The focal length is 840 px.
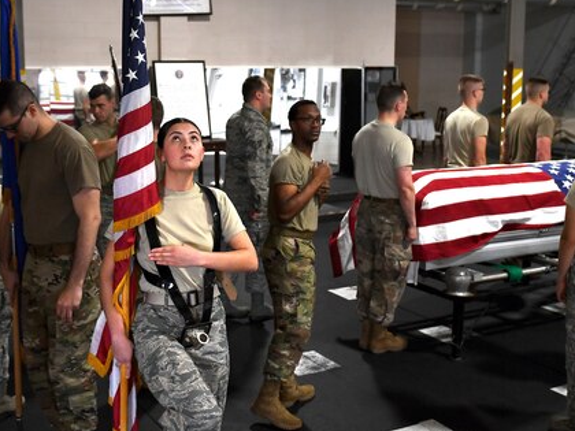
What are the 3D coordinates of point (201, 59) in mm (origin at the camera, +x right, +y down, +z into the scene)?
(-1095, -2002, 10791)

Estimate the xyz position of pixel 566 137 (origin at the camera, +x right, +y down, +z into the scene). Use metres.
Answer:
(4.64, -1.30, 13.82)

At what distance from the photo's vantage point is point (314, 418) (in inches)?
164

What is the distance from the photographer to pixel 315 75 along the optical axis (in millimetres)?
11670

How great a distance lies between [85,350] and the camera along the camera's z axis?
3.46 m

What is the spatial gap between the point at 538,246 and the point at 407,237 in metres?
1.12

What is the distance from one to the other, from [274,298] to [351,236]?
1343 millimetres

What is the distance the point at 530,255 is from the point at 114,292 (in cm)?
375

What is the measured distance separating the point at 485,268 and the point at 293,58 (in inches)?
207

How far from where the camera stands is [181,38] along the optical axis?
10.6 m

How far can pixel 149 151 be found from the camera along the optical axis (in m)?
2.85

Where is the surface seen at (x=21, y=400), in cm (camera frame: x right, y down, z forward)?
(-119, 83, 378)

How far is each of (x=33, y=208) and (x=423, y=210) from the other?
2.49 metres

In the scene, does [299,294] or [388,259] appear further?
[388,259]

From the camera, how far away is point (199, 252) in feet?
9.08

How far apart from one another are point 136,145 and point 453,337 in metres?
2.86

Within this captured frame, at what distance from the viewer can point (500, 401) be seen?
4.38 m

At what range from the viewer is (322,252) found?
8.18 m

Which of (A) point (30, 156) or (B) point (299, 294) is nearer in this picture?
(A) point (30, 156)

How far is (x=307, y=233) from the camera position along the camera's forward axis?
158 inches

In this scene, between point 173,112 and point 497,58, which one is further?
point 497,58

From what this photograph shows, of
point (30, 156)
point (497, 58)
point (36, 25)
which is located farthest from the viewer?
point (497, 58)

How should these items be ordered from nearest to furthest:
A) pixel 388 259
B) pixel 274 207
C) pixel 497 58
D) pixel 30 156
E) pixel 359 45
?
pixel 30 156
pixel 274 207
pixel 388 259
pixel 359 45
pixel 497 58
